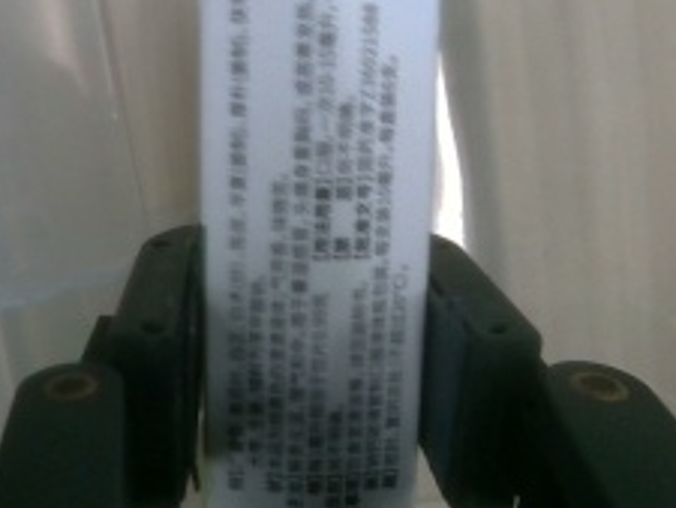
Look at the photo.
Q: Between the white-and-green box located at (319, 175) and the spot at (377, 79), how far is it?
1) 2.5 centimetres
2) 1.4 centimetres
A: 2)
Q: The spot at (298, 211) and the spot at (4, 410): which is further from the camera?
1) the spot at (298, 211)
2) the spot at (4, 410)
A: 2)
Q: Along the viewing direction, how far away is the white-and-green box located at (319, 175)?
1) 8.3 centimetres
2) 17.1 centimetres
A: 1)
Q: Estimate, in the real 3D scene, the distance from the spot at (328, 229) to the spot at (4, 410).
1) 28.1 centimetres
2) 13.9 centimetres
A: 2)
Q: How far back from the lens is the spot at (328, 229)?
1) 8.5 centimetres
2) 13.7 centimetres
3) 22.2 centimetres
A: 1)
